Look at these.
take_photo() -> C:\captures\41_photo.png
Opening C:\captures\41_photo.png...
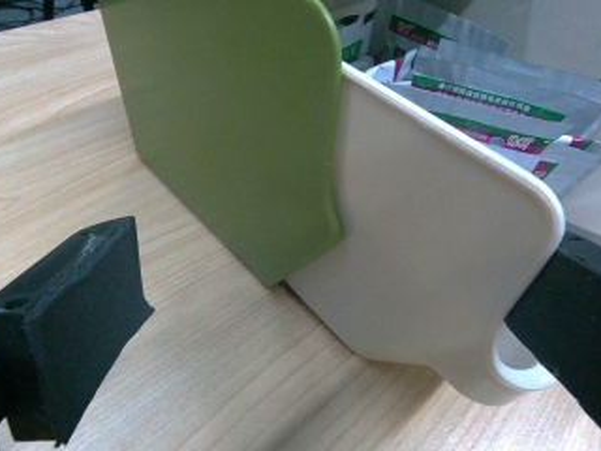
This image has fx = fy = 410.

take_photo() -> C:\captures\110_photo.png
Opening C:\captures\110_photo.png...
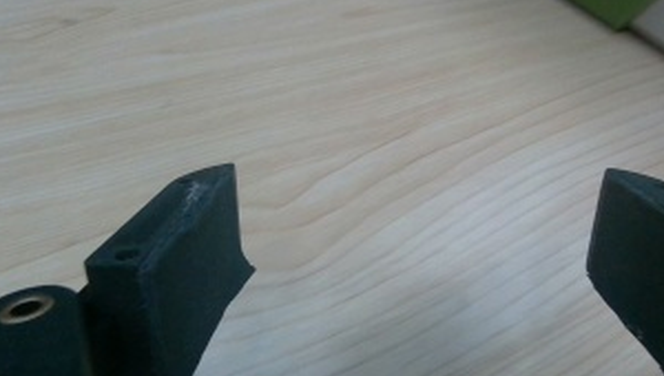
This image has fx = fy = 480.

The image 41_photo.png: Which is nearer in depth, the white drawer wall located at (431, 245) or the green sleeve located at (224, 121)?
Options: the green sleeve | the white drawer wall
the white drawer wall
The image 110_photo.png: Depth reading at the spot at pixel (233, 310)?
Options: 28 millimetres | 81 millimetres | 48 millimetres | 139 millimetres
139 millimetres
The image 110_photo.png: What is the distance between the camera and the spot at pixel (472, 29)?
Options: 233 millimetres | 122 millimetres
233 millimetres
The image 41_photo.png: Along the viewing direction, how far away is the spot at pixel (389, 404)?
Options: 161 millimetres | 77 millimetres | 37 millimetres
161 millimetres
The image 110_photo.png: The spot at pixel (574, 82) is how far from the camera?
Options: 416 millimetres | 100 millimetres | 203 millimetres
203 millimetres
